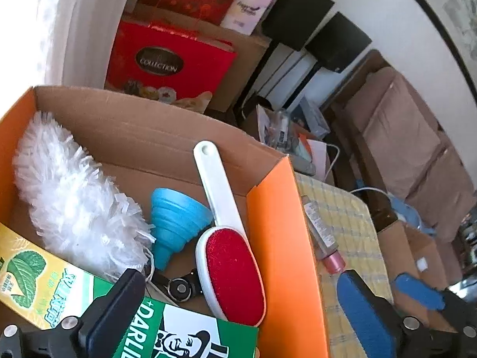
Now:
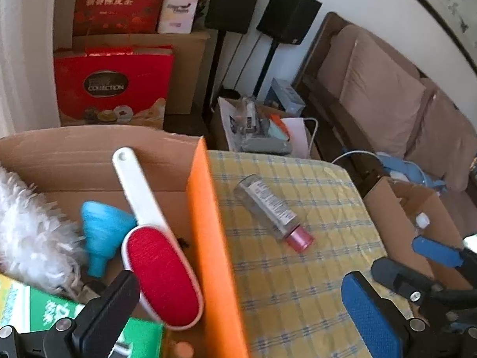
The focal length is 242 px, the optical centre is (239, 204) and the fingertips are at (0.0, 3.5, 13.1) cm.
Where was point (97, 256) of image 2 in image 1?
[164, 248]
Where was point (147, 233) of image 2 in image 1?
[229, 235]
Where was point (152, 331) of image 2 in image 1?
[251, 336]
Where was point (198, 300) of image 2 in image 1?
[264, 305]
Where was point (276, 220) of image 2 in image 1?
[320, 241]
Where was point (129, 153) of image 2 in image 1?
[213, 149]
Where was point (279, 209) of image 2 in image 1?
[324, 232]
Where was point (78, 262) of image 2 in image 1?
[151, 253]
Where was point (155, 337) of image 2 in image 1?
[252, 341]
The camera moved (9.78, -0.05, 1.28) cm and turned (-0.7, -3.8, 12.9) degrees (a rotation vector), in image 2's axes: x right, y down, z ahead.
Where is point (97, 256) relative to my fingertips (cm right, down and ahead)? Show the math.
Same point in image 1: (164, 248)
Lens distortion: too large to triangulate
Estimated depth ~ 20.8 cm
Right of the camera ~ -14.3 cm
Down from the camera ~ 5.2 cm
From the fingertips = (right, down, depth) - fingertips = (-14.3, 5.2, 20.8) - (0.0, 3.5, 13.1) = (-14.3, 1.7, 7.7) cm
Would closing now pinch that exact spot? no
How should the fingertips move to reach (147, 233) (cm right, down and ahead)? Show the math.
Same point in image 1: (229, 235)
Lens distortion: small
With the camera's turn undone = (229, 235) rotated by (0.7, 3.8, -12.9) degrees = (252, 232)
Parallax in x = 252 - 147 = 105 px
Pixels from centre = 252 - 239 = 13 px
Depth = (focal length * move right - pixels from centre * move ahead) / parallax = (242 * 9.78 - 13 * 1.28) / 105 = (2366.76 - 16.64) / 105 = 2350.12 / 105 = 22.4 cm
Right of the camera ~ -9.0 cm
Down from the camera ~ 2.9 cm
From the fingertips = (right, down, depth) - fingertips = (-9.0, 2.9, 22.4) - (0.0, 3.5, 13.1) = (-9.0, -0.6, 9.3) cm
Would closing now pinch that exact spot? no
